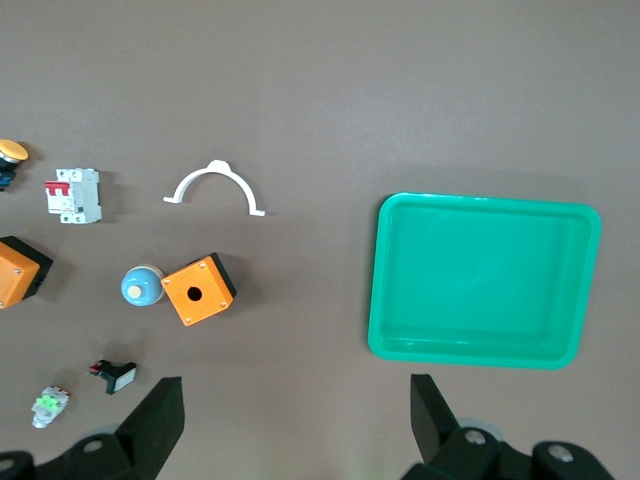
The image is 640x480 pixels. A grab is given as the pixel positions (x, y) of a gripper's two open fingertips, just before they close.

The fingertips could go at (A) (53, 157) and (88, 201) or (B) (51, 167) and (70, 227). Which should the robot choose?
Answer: B

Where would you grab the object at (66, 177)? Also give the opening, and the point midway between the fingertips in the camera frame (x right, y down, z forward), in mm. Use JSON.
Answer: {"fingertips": [[45, 194], [101, 200]], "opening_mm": 82, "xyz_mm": [-360, -64, 555]}

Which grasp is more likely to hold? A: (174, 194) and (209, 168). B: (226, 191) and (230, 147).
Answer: B

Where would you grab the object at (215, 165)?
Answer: [[218, 179], [221, 154]]

